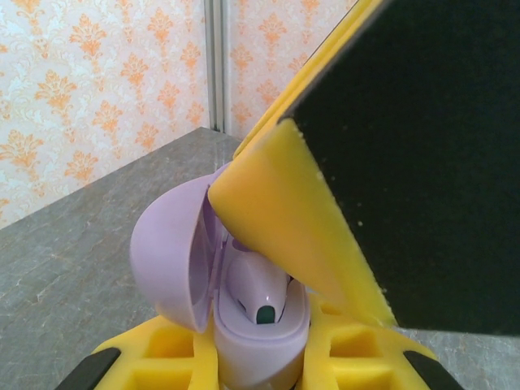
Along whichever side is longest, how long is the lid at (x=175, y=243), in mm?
30 mm
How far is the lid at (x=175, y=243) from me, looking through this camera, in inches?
2.3 in
